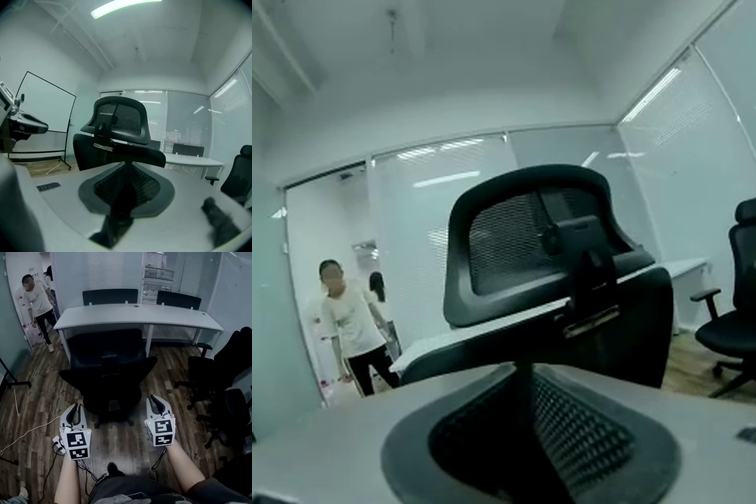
A string stretched from the spot at pixel [423, 204] to the spot at pixel [602, 80] would measure 252 centimetres.
When the spot at pixel [423, 173] and the spot at pixel [468, 216] are compared by camera distance, the farther is the spot at pixel [423, 173].
Taking depth into account, the spot at pixel [715, 319] and the spot at pixel [468, 216] are 168 centimetres apart.
The z-distance from the camera to the spot at pixel [602, 80] is 227 centimetres.
Of the spot at pixel [448, 46] and the spot at pixel [715, 319], the one with the larger depth is the spot at pixel [448, 46].
From where the picture was taken, the spot at pixel [423, 204] is about 197 centimetres away.
The camera depth at the spot at pixel [633, 187] is 225 centimetres.
The real-world distance between the spot at pixel [423, 173] and the spot at pixel [633, 187] is approximately 217 centimetres.
